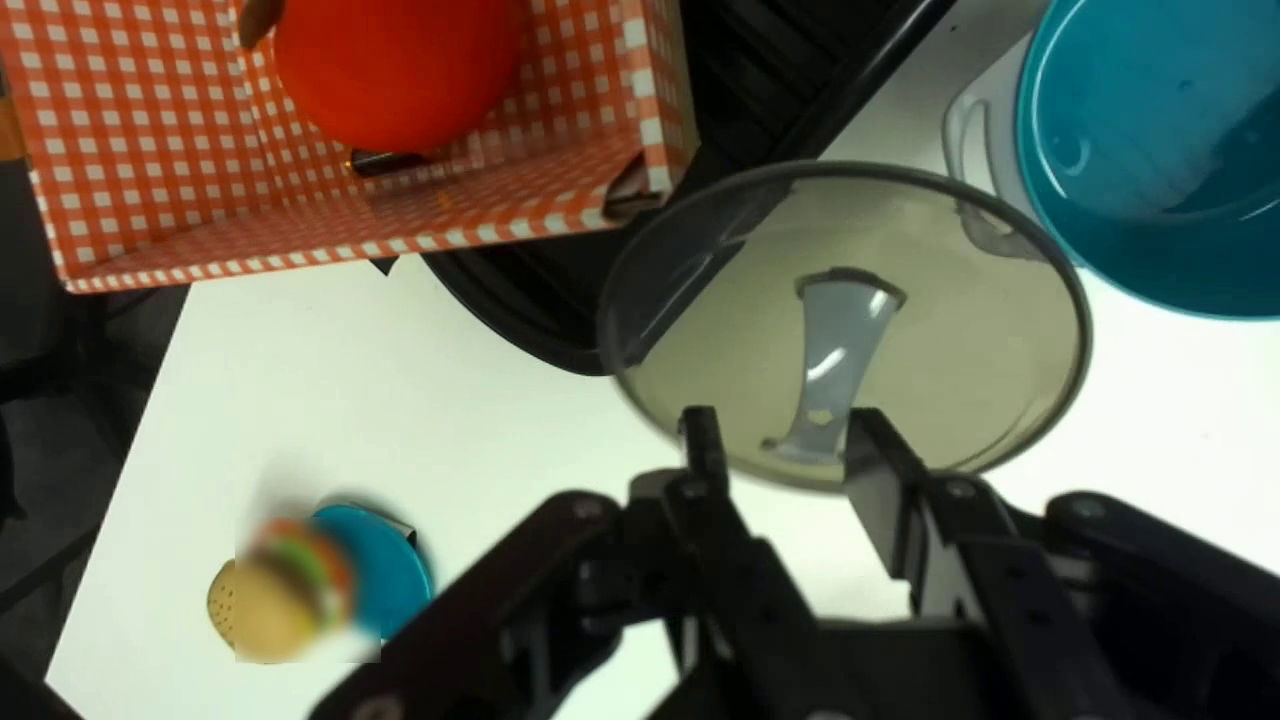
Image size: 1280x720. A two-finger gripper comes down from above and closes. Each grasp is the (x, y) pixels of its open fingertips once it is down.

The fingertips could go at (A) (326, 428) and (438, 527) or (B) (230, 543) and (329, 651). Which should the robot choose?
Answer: B

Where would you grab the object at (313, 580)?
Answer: [[238, 537], [337, 642]]

